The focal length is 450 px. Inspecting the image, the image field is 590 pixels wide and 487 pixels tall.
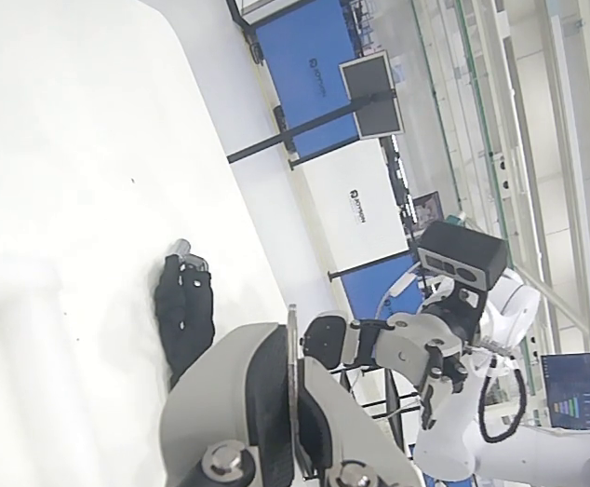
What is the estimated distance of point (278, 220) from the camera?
3.877 m

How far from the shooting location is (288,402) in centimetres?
11.3

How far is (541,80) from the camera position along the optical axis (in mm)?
5626

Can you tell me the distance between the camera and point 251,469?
0.274 ft

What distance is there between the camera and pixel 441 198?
6175mm

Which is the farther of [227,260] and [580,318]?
[580,318]

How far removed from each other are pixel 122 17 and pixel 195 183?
0.206m

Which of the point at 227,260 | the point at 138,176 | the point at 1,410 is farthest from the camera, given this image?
the point at 227,260

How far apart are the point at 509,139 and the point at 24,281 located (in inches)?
248.71

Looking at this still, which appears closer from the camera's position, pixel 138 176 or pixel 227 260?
pixel 138 176

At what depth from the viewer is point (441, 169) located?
6.050 metres

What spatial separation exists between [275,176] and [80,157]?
382.7 cm

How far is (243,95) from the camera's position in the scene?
13.144 ft

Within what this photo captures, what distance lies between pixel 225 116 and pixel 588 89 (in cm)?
390.4

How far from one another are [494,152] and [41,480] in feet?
20.852

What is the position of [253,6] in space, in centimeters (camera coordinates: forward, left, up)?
(443.3, 36.4, 203.0)

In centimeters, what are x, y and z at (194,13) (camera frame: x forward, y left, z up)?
(351.1, 70.4, 157.2)

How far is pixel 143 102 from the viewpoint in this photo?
1.888 ft

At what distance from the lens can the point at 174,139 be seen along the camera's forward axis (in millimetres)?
628

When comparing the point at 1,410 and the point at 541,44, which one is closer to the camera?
the point at 1,410

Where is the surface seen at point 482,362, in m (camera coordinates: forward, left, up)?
(0.463, -0.203, -0.124)

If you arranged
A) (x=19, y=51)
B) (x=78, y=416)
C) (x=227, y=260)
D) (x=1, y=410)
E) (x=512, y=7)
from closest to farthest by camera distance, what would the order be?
(x=1, y=410) → (x=78, y=416) → (x=19, y=51) → (x=227, y=260) → (x=512, y=7)

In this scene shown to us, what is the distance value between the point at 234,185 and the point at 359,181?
3.893 meters
